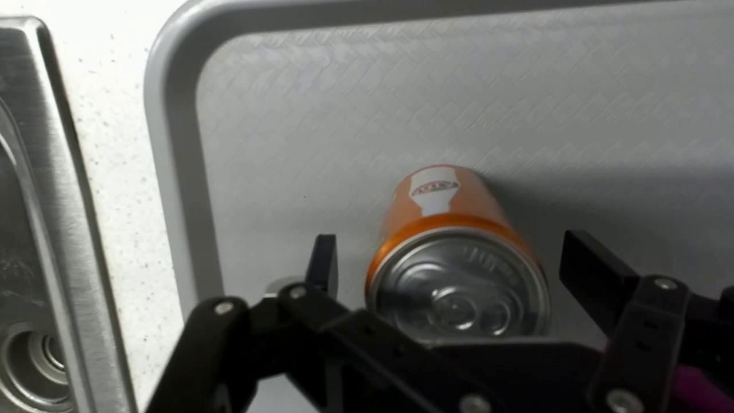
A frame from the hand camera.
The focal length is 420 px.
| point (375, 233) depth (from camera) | 231 millimetres |
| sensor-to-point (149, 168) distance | 240 millimetres |
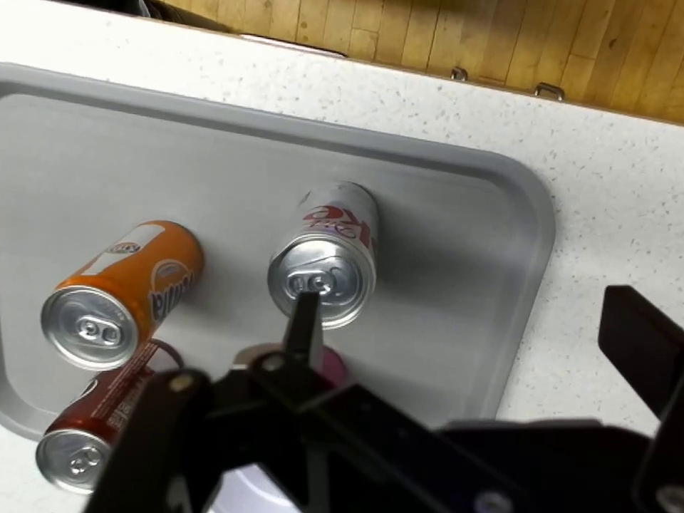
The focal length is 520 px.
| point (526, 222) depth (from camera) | 345 millimetres |
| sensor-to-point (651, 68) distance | 1075 millimetres |
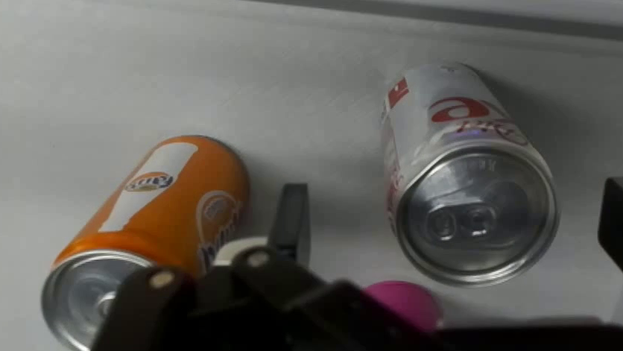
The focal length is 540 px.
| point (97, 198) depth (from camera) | 307 millimetres |
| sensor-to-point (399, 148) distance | 195 millimetres |
